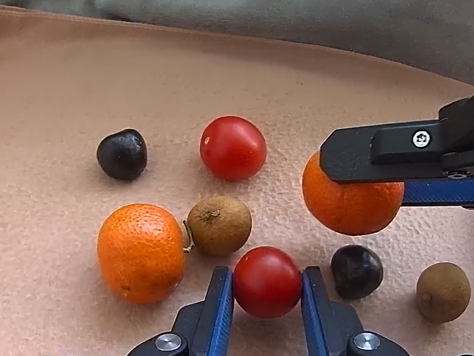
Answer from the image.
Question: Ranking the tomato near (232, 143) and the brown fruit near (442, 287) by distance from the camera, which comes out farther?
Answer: the tomato

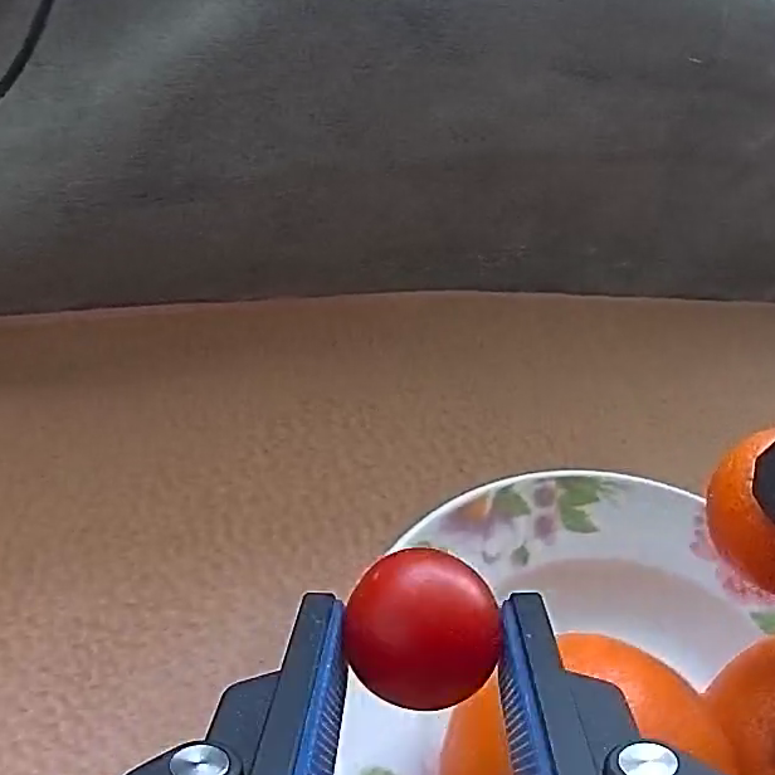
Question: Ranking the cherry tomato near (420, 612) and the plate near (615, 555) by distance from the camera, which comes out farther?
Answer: the plate

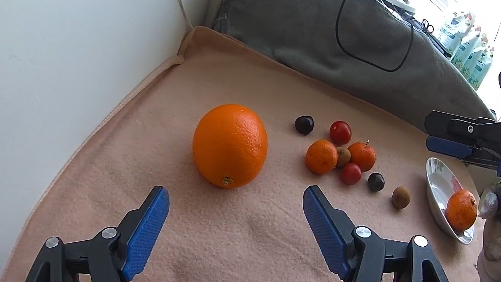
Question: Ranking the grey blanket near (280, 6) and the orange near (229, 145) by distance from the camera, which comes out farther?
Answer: the grey blanket

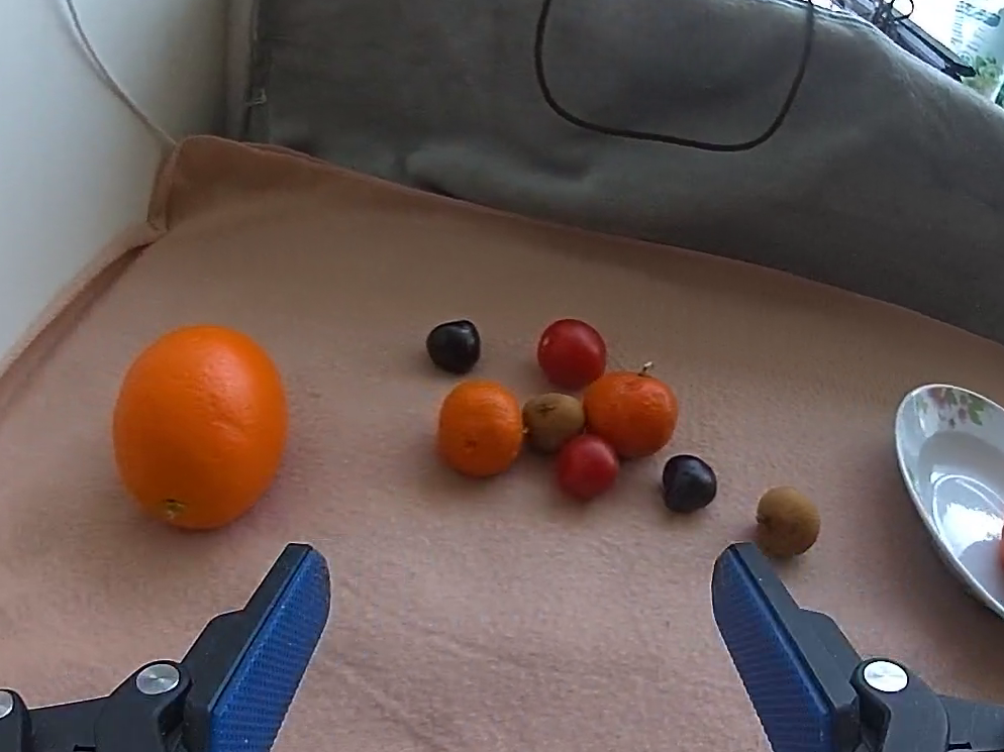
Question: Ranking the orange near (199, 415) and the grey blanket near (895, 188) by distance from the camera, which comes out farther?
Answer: the grey blanket

